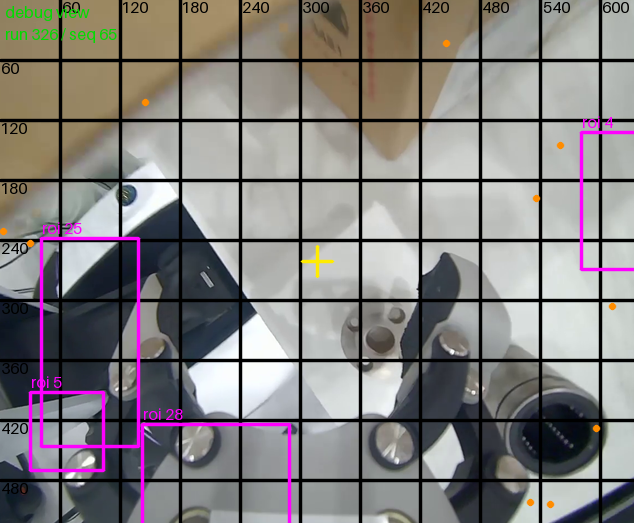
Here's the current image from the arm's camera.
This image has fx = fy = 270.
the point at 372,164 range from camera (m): 0.206
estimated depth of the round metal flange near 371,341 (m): 0.196
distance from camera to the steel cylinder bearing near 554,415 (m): 0.136
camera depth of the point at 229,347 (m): 0.482
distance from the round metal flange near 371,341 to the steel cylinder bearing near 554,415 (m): 0.112
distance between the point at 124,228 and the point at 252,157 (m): 0.447
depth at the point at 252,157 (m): 0.226
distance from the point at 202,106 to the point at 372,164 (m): 0.167
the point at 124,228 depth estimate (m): 0.512
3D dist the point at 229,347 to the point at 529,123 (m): 0.512
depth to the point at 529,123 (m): 0.181
